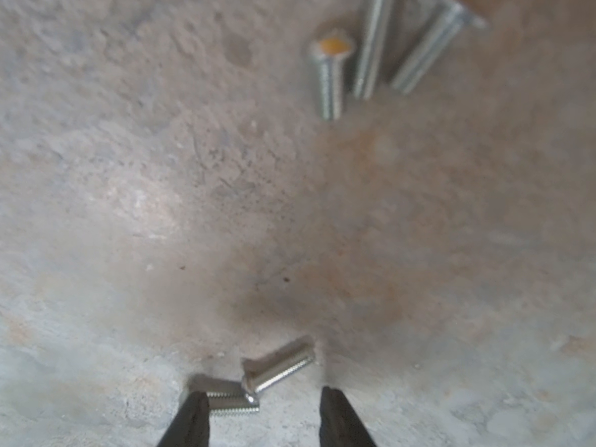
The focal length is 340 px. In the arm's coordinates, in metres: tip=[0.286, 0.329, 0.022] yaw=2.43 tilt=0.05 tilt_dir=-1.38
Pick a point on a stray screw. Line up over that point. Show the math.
Stray screw: at (455, 15)
Going straight down, the gripper lands at: (267, 382)
Gap right in the image ≈ 0.032 m
Gap up in the image ≈ 0.090 m
Image right, in the arm's axes = (cos(yaw), sin(yaw)) = (cos(2.43), sin(2.43)) = (-0.757, 0.653)
Image up, in the arm's axes = (-sin(yaw), cos(yaw)) = (-0.653, -0.757)
Move = gap right × image right + gap up × image up = 0.032 × (-0.757, 0.653) + 0.090 × (-0.653, -0.757) = (-0.083, -0.047) m
Target = tip + move = (0.286, 0.329) + (-0.083, -0.047) = (0.203, 0.282) m
Length of the move = √((-0.083)² + (-0.047)²) = 0.095 m
Lined up before moving (within 0.02 m)? 0.095 ≥ 0.02, so no
